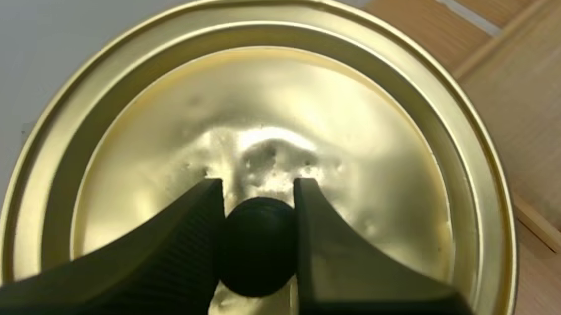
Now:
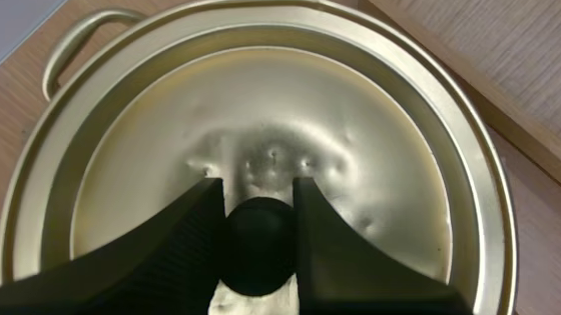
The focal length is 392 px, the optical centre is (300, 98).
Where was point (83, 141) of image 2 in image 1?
moved
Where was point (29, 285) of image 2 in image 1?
on the gripper
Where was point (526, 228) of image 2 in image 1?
hidden
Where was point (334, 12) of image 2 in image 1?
moved
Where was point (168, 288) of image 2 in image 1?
on the gripper
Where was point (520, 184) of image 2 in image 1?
hidden
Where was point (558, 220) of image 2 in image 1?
[535, 260]
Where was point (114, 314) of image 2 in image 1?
on the gripper
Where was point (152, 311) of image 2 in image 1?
on the gripper
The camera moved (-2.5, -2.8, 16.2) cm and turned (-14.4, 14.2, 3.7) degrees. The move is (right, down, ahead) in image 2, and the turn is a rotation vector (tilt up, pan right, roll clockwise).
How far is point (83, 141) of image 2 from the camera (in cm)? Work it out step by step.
Same point in image 1: it moved, so can't triangulate
Estimated depth: about 13.7 cm
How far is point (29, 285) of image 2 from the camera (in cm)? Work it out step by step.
Same point in image 1: it moves with the camera, so can't triangulate
Estimated depth: about 6.0 cm
